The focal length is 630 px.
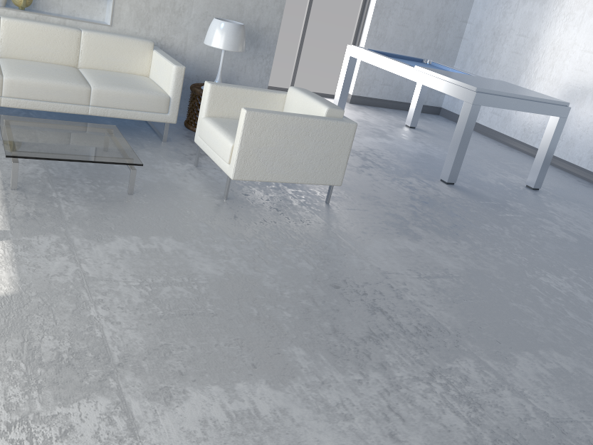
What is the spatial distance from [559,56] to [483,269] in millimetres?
4589

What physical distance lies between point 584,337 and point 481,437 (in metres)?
1.27

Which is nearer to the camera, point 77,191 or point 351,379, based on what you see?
point 351,379

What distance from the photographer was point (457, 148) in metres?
5.39

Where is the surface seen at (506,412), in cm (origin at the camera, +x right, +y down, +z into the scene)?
(81, 73, 247)

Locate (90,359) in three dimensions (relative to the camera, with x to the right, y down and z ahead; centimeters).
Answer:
(-71, 48, 218)

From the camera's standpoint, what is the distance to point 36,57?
4.68 m

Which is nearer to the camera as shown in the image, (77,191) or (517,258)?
(77,191)

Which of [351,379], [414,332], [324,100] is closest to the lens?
[351,379]

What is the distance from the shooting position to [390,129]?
7.25m

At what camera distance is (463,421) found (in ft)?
7.73

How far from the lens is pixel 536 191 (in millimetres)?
5999

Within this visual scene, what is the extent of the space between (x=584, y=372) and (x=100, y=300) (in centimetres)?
216

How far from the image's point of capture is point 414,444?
217 cm

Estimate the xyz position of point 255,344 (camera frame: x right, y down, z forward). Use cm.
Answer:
(-16, 48, 251)

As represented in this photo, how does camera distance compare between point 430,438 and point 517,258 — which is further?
point 517,258

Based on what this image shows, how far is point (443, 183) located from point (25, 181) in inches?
136

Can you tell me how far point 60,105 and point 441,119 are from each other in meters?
5.78

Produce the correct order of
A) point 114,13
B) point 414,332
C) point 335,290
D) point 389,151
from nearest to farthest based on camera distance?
1. point 414,332
2. point 335,290
3. point 114,13
4. point 389,151

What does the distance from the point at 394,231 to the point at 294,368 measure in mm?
1852

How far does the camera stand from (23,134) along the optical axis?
3.64 metres

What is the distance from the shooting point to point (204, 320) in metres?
2.59

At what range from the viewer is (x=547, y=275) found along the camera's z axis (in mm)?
3978
